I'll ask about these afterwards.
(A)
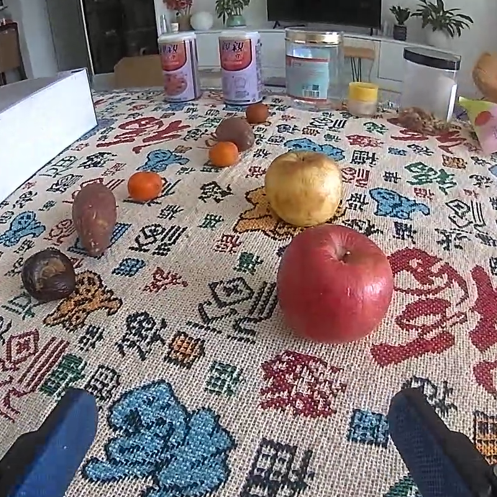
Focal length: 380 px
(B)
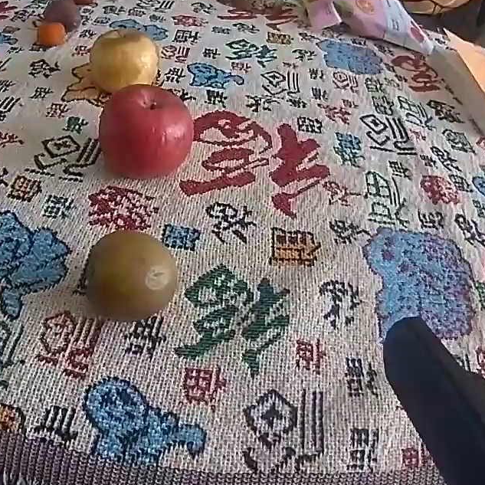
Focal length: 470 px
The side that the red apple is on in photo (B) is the left.
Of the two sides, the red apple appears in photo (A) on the right.
